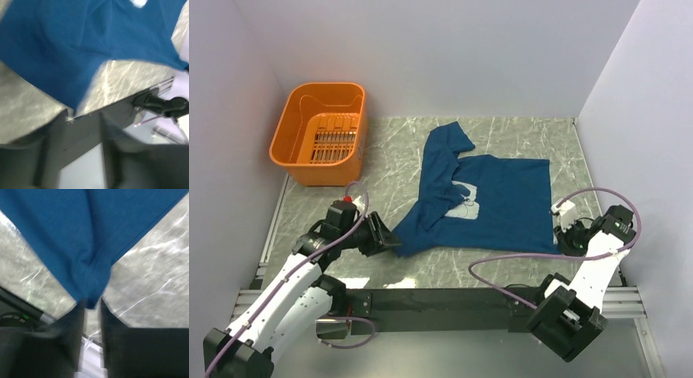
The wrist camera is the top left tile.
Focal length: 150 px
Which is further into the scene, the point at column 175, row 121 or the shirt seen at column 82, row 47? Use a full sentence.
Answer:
Comparing how far the point at column 175, row 121 and the shirt seen at column 82, row 47 are from the camera, the farther is the point at column 175, row 121.
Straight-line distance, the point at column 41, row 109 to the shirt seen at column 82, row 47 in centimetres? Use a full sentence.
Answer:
The distance of the point at column 41, row 109 from the shirt seen at column 82, row 47 is about 11.7 centimeters.
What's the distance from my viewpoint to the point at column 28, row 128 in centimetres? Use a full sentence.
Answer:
The point at column 28, row 128 lies at roughly 23.8 centimeters from the camera.
